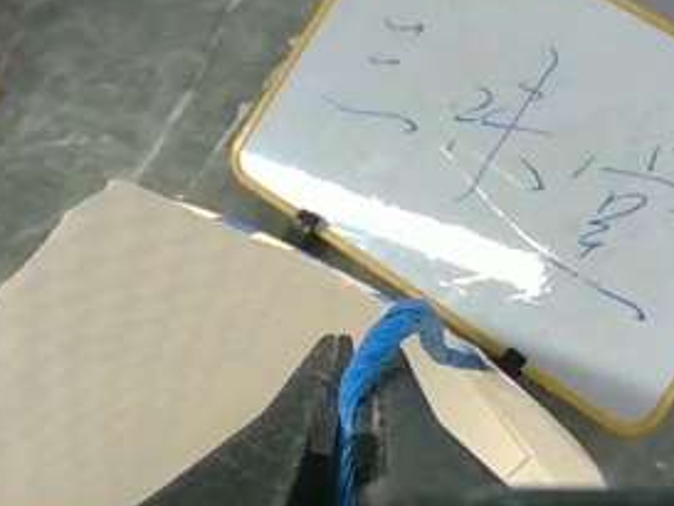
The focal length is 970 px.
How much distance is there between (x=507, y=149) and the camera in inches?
21.95

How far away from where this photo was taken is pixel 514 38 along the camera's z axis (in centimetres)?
56.2

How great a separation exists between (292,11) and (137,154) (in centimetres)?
16.7

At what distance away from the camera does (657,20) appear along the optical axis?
0.54 m

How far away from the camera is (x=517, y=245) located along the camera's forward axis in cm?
55.1

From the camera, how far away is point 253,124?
0.60m

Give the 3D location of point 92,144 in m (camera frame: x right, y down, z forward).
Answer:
(-0.158, -0.071, 0.642)

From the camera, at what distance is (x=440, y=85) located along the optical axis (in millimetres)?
571

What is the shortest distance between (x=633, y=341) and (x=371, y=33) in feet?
0.78

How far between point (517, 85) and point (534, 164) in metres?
0.05

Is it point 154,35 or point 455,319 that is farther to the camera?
point 154,35

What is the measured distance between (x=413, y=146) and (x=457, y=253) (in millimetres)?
68

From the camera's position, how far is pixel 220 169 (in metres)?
0.64

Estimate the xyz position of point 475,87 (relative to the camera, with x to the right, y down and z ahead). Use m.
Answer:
(0.081, -0.097, 0.565)

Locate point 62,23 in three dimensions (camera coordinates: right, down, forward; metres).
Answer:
(-0.193, -0.163, 0.696)

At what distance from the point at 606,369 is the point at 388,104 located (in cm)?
19.9

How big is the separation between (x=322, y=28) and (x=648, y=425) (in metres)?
0.30

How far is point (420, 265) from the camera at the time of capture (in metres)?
0.56

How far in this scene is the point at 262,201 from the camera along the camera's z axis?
2.057 ft
